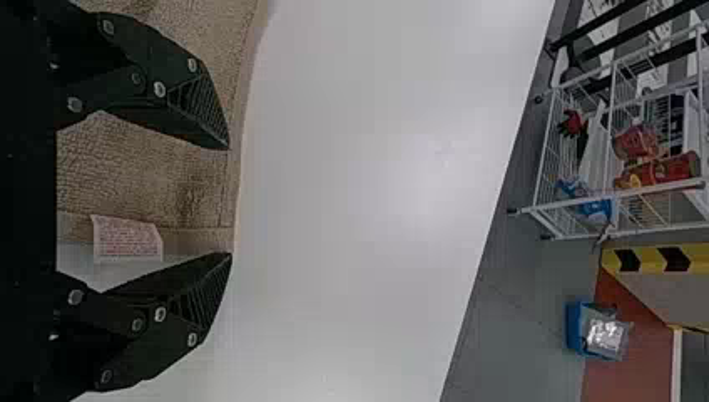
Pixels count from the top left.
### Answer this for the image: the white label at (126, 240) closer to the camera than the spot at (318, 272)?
yes

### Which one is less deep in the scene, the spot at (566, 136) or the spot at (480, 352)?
The spot at (480, 352) is closer to the camera.

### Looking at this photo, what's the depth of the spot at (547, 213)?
Maybe 5.3 feet.

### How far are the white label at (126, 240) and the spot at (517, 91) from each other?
Just about 1.2 feet.

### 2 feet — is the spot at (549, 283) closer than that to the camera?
no

